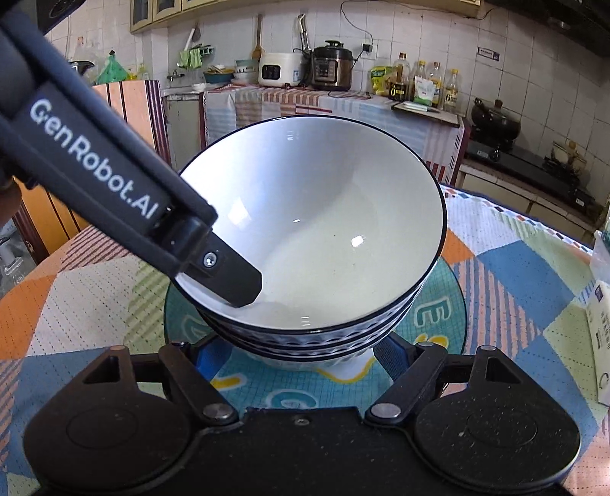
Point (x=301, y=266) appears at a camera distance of 5.6 in.
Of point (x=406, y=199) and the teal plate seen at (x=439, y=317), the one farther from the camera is the teal plate seen at (x=439, y=317).
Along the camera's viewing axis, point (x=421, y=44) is 41.1 in out.
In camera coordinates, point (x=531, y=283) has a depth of 10.4 in.
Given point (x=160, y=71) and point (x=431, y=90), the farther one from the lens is point (x=160, y=71).
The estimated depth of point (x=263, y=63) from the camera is 49.7 in.
